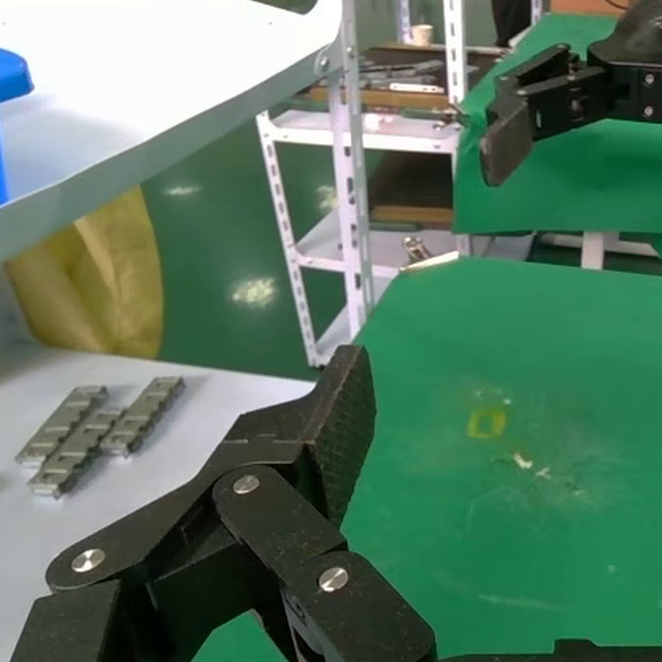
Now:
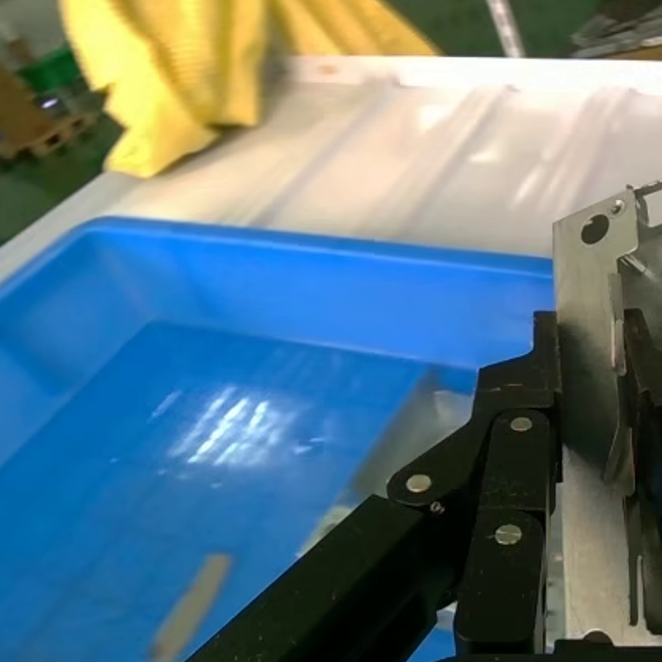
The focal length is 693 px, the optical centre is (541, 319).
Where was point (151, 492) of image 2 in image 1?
out of view
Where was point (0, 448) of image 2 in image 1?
out of view
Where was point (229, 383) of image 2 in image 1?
out of view
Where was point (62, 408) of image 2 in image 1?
out of view
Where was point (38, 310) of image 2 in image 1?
out of view
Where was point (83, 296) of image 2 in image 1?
out of view
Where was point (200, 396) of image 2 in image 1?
out of view
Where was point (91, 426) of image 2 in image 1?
out of view
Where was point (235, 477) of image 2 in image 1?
out of view
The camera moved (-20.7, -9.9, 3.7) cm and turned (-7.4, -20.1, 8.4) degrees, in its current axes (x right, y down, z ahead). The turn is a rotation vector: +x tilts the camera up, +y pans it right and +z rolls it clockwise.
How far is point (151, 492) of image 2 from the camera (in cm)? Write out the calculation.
Same point in image 1: out of view, so can't triangulate
Depth ~ 40.7 cm
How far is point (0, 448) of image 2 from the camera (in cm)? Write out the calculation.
Same point in image 1: out of view, so can't triangulate
Depth ~ 44.7 cm
